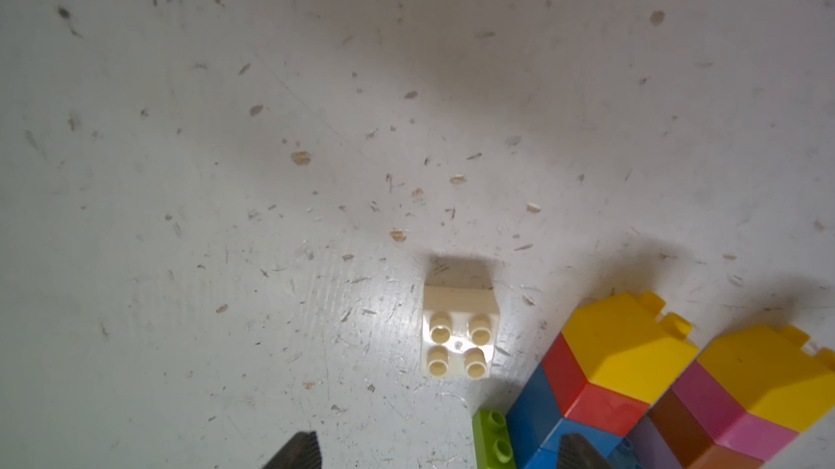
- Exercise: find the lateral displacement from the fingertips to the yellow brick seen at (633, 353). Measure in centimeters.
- To line the gripper up with the yellow brick seen at (633, 353), it needs to move 7.3 cm to the right.
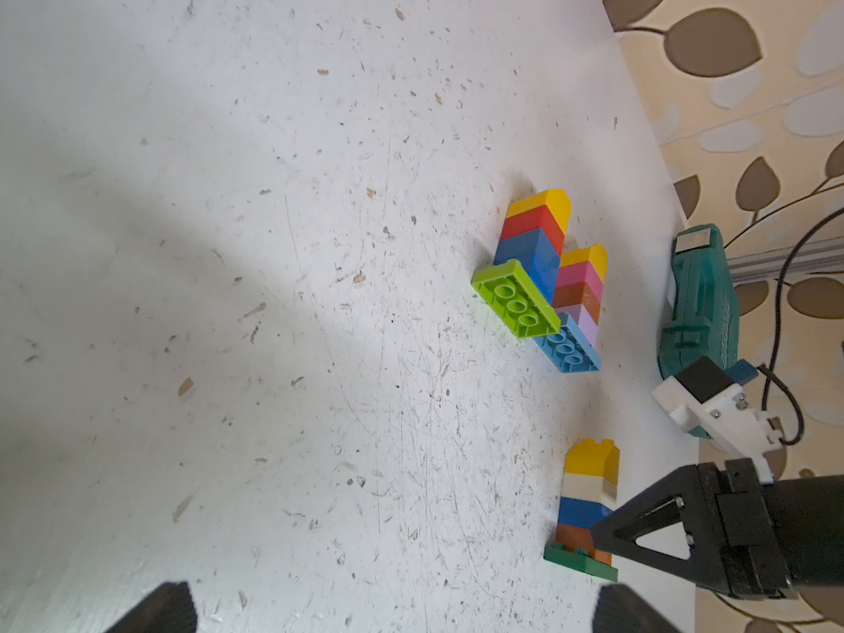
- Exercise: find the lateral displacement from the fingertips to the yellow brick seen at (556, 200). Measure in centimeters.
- To line the gripper up with the yellow brick seen at (556, 200), it needs to move 11.3 cm to the right.
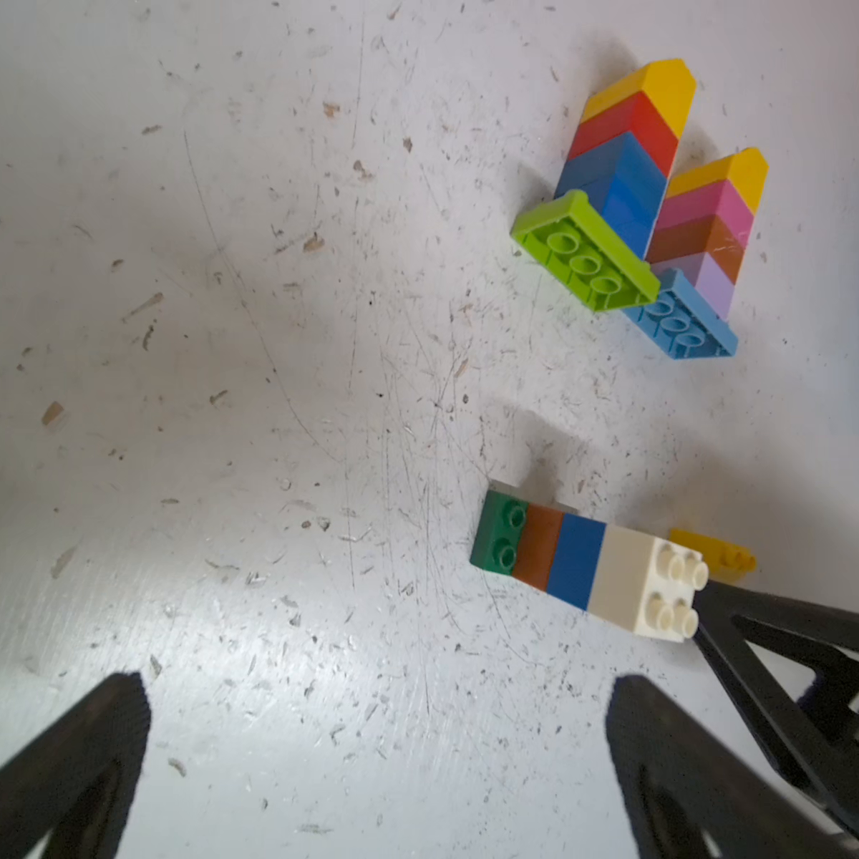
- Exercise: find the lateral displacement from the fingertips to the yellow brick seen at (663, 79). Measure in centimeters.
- To line the gripper up with the yellow brick seen at (663, 79), it needs to move 12.3 cm to the right.
